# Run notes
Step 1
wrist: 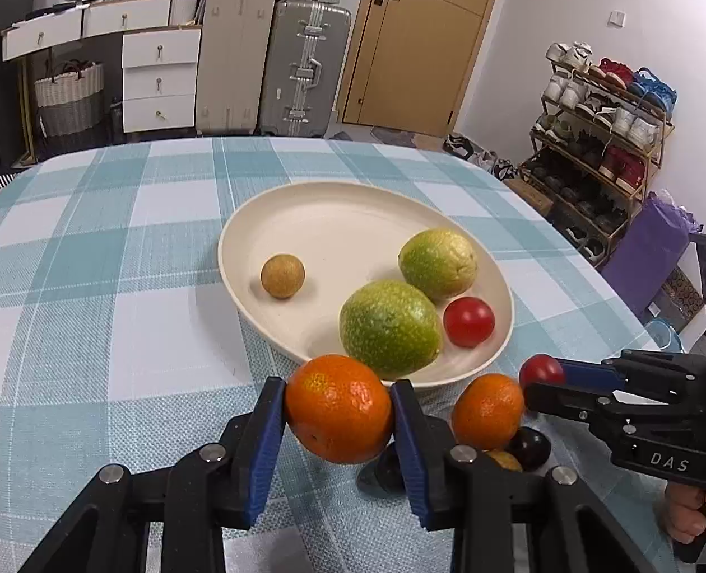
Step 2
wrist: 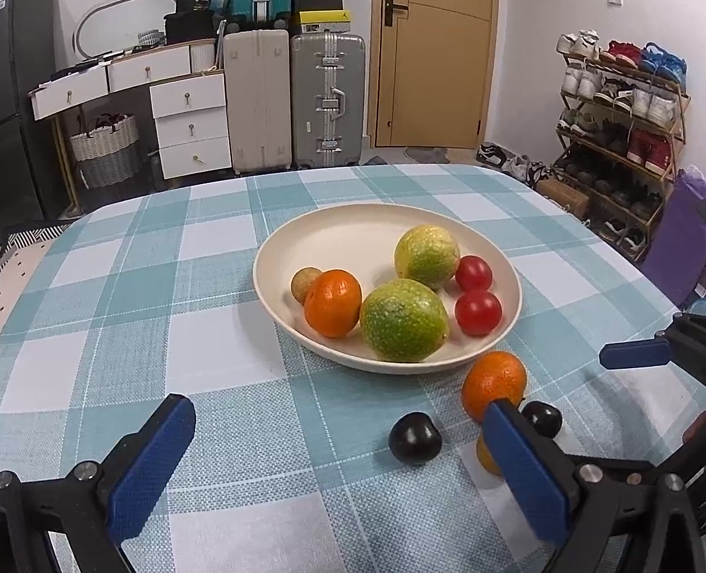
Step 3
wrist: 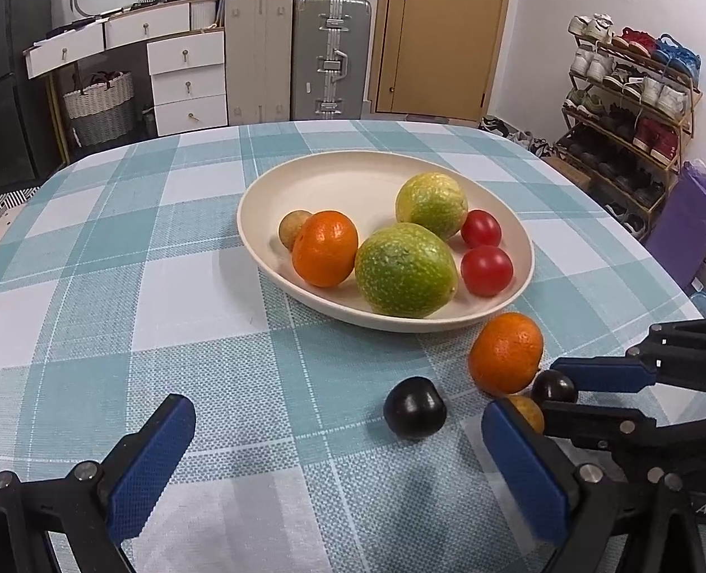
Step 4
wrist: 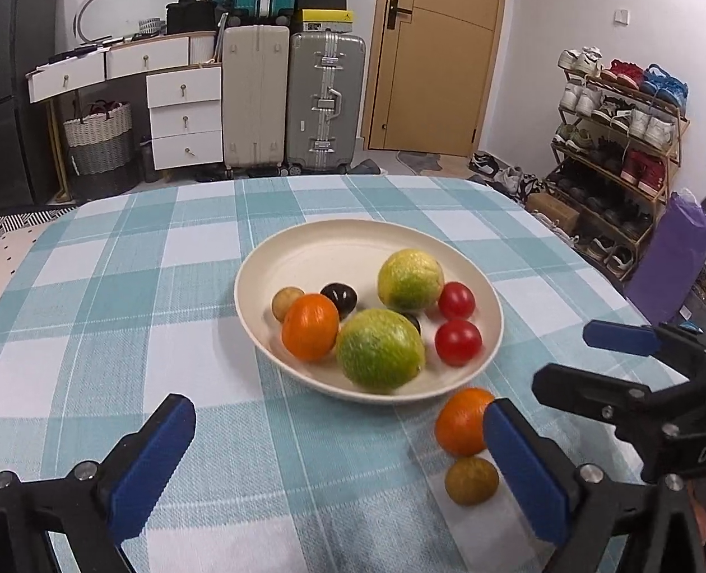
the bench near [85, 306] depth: 228 mm
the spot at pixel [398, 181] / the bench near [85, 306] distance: 439 mm
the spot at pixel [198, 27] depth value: 1099 mm
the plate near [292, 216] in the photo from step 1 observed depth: 264 mm
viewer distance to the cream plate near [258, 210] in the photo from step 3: 225 mm
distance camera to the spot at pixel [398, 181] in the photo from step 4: 503 mm
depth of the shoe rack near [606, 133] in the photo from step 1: 1142 mm
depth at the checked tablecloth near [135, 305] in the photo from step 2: 239 mm
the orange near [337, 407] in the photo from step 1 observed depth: 100 mm
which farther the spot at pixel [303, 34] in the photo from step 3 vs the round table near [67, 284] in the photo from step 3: the spot at pixel [303, 34] in the photo from step 3
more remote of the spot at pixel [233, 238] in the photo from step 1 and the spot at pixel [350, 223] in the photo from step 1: the spot at pixel [350, 223] in the photo from step 1
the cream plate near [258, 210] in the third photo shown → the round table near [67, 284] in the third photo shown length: 150 mm
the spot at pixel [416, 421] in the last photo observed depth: 196 mm
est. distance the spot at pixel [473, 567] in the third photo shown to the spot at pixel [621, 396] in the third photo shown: 144 mm
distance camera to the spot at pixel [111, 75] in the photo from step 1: 1103 mm
